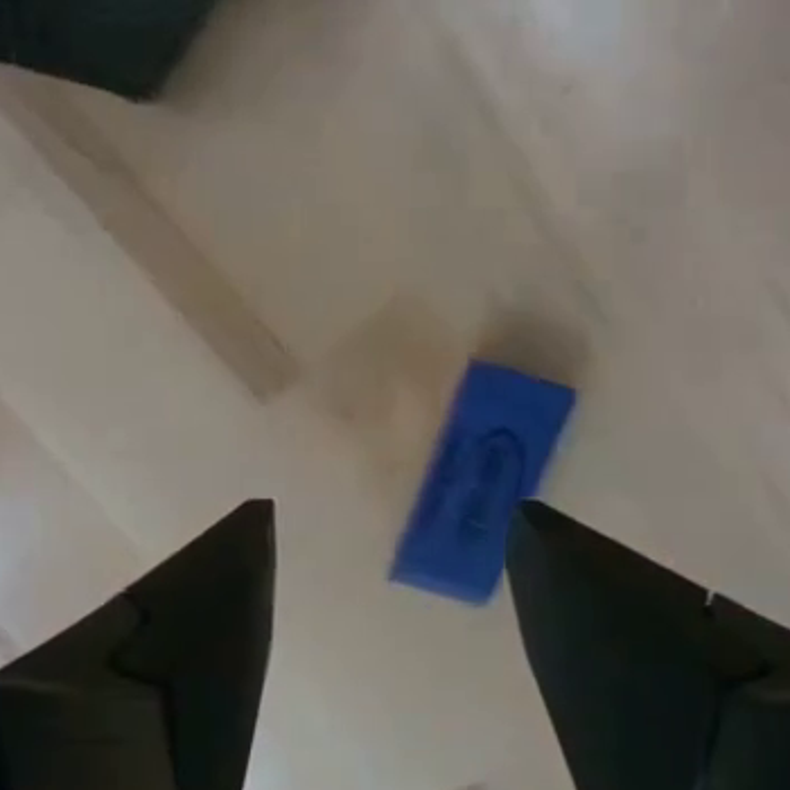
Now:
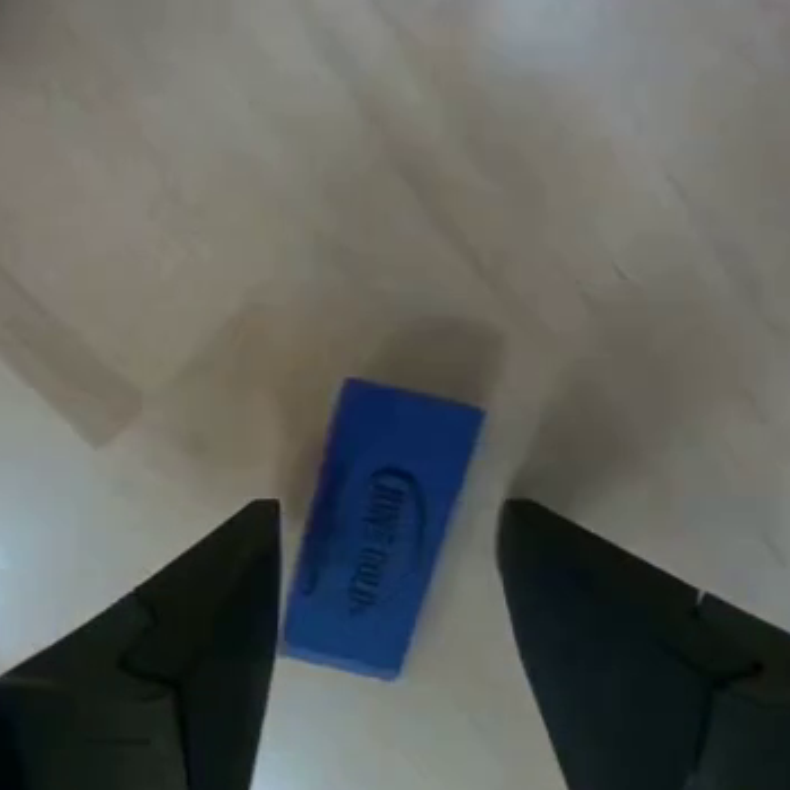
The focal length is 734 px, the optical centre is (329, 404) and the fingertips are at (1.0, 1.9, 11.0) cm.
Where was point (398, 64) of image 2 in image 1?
[527, 118]
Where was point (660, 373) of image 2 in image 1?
[712, 369]
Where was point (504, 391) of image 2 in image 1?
[593, 374]
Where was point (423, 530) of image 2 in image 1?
[522, 479]
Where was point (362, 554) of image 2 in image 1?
[472, 496]
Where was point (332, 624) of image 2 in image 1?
[449, 548]
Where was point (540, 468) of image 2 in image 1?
[615, 436]
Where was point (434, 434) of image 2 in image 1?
[535, 405]
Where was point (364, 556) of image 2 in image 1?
[473, 498]
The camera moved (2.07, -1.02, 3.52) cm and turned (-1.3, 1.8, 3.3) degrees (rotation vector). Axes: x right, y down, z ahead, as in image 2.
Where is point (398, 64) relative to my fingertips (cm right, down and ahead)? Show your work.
Match in image 1: (527, 118)
Lens distortion: small
Corrected for the turn = (527, 118) rotated by (1.3, -1.8, -3.3) degrees = (487, 91)
Parallax in x = 487 - 398 = 89 px
Pixels from centre = 487 - 329 = 158 px
Depth = (focal length * move right - pixels from centre * move ahead) / parallax = (734 * 2.07 - 158 * 3.52) / 89 = (1519.38 - 556.16) / 89 = 963.22 / 89 = 10.8 cm
Right of the camera = (x - centre x) * depth / focal length = (398 - 329) * 10.8 / 734 = 1.0 cm
Down from the camera = (y - centre y) * depth / focal length = (64 - 404) * 10.8 / 734 = -5.0 cm
From the fingertips = (right, down, depth) - fingertips = (1.0, -5.0, 10.8) - (1.0, 1.9, 11.0) = (0.0, -6.9, -0.2) cm
Between the fingers? no
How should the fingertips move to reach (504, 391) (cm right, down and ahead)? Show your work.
Match in image 1: (593, 374)
Lens distortion: small
Corrected for the turn = (593, 374) rotated by (1.3, -1.8, -3.3) degrees = (565, 343)
Parallax in x = 565 - 504 = 61 px
Pixels from centre = 565 - 329 = 236 px
Depth = (focal length * move right - pixels from centre * move ahead) / parallax = (734 * 2.07 - 236 * 3.52) / 61 = (1519.38 - 830.72) / 61 = 688.66 / 61 = 11.3 cm
Right of the camera = (x - centre x) * depth / focal length = (504 - 329) * 11.3 / 734 = 2.7 cm
Down from the camera = (y - centre y) * depth / focal length = (391 - 404) * 11.3 / 734 = -0.2 cm
From the fingertips = (right, down, depth) - fingertips = (2.7, -0.2, 11.3) - (1.0, 1.9, 11.0) = (1.7, -2.1, 0.3) cm
Between the fingers? no
